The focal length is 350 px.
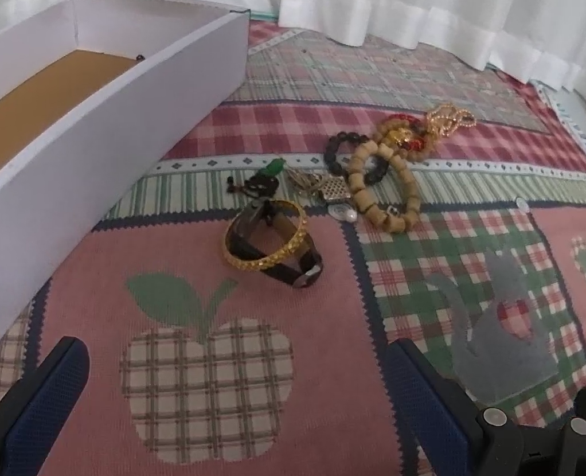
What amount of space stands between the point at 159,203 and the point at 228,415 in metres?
0.176

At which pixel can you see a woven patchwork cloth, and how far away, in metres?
[204,434], 0.178 metres

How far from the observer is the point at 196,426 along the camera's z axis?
181 millimetres

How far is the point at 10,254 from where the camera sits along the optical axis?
0.556 feet

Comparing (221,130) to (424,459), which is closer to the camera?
(424,459)

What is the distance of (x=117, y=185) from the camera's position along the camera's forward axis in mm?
259

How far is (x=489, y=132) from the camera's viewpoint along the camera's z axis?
44.5 cm

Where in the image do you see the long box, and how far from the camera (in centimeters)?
(20, 205), 16.5 centimeters

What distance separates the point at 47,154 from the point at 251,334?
0.576 ft

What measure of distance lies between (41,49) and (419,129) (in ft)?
1.726

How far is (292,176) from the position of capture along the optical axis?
0.313m

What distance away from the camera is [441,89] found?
49.1cm

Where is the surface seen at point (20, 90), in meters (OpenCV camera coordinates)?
(-0.367, -0.211, 0.346)

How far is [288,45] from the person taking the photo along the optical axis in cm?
49.2

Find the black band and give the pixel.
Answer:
(284, 270)

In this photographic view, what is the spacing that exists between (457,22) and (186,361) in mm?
737

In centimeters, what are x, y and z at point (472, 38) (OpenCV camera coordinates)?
(37.4, -38.6, 54.9)

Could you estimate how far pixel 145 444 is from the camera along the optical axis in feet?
0.547

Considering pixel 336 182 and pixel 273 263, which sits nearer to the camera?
pixel 273 263

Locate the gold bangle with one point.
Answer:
[267, 236]

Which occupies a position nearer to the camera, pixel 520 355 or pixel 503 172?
pixel 520 355
